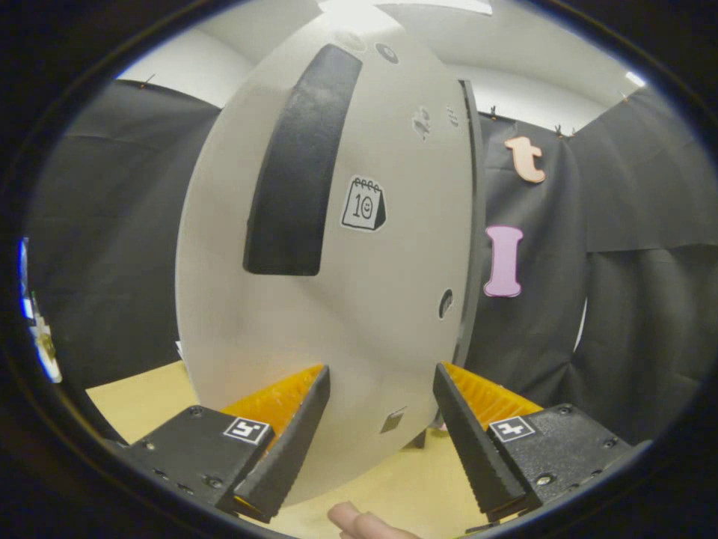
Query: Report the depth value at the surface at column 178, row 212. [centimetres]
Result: 92.0 cm.
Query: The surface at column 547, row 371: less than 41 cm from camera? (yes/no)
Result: No.
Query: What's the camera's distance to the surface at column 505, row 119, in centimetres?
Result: 83.0 cm.
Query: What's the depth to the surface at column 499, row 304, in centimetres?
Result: 82.6 cm.
